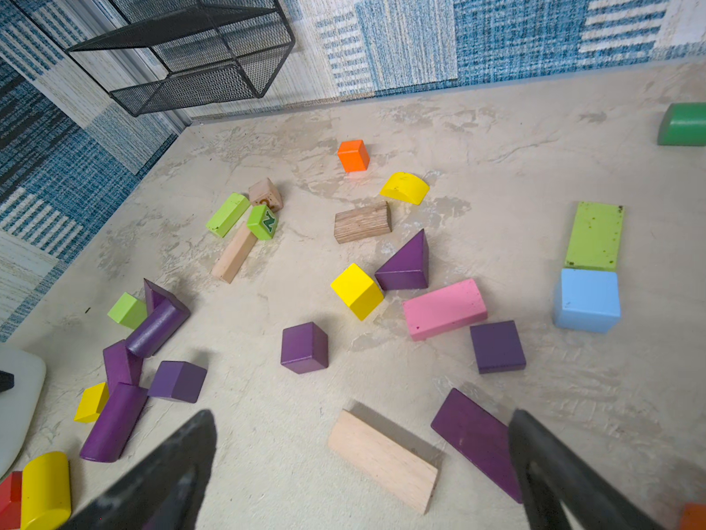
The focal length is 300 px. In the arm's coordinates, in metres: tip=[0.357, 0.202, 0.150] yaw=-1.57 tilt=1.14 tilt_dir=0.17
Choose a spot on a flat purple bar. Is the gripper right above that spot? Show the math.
Flat purple bar: pixel (476, 441)
Going straight down, the gripper lands at: (429, 468)
Offset right in the image ≈ 0.031 m
Offset up in the image ≈ 0.013 m
Image right, in the arm's axes = (cos(yaw), sin(yaw)) = (cos(-1.57), sin(-1.57)) = (0.001, -1.000)
Image up, in the arm's axes = (-sin(yaw), cos(yaw)) = (1.000, 0.001)
Move = offset right * image right + offset up * image up = 0.031 * (0.001, -1.000) + 0.013 * (1.000, 0.001) = (0.013, -0.031) m
Goal = tip + move = (0.357, 0.202) + (0.013, -0.031) = (0.370, 0.171) m
Distance to move = sqrt(0.013^2 + (-0.031)^2) = 0.034 m
Lined up (within 0.02 m)? 0.034 >= 0.02, so no
